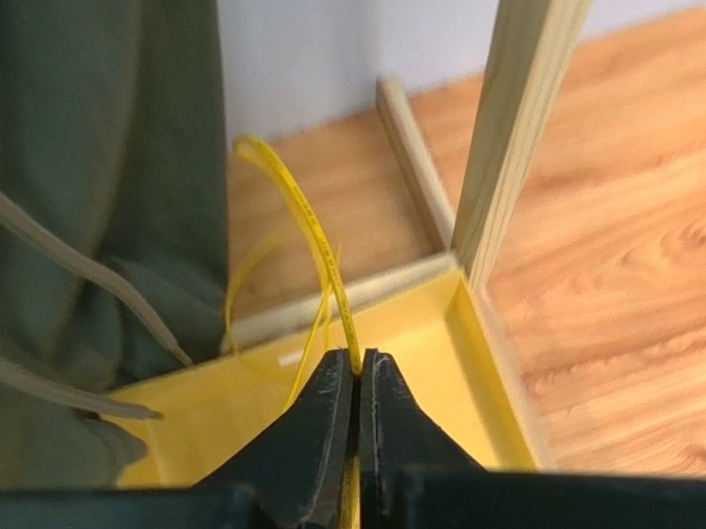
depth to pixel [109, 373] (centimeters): 25
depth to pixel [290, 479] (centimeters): 8
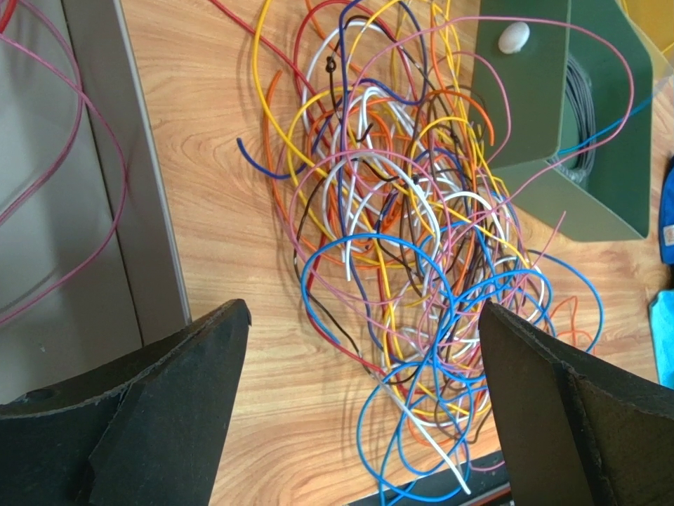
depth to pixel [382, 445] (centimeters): 25
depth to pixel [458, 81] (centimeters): 32
